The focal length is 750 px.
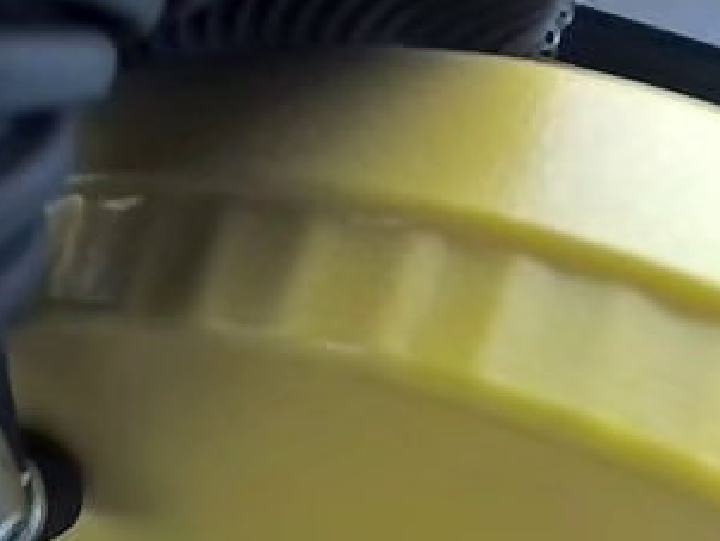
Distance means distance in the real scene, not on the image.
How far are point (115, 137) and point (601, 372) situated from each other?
5.6cm

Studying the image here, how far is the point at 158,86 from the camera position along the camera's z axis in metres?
0.087

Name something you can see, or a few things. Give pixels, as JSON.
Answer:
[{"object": "yellow dish", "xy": [513, 532]}]

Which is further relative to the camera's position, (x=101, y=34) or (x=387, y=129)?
(x=387, y=129)

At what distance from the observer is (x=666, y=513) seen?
79mm

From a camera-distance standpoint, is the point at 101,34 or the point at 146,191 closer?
the point at 101,34

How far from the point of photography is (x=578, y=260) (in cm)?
7.5

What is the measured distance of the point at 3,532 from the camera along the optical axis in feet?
0.305

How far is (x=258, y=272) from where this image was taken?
0.249 feet

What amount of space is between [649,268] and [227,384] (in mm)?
44

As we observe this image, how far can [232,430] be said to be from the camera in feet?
0.314

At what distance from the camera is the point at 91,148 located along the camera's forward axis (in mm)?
84

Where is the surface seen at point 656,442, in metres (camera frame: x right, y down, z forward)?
(0.026, 0.015, 0.071)

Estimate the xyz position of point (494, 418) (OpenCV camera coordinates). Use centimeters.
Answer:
(1.2, 1.4, 7.2)

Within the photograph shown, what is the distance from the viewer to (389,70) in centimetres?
8.6

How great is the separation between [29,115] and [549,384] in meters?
0.050
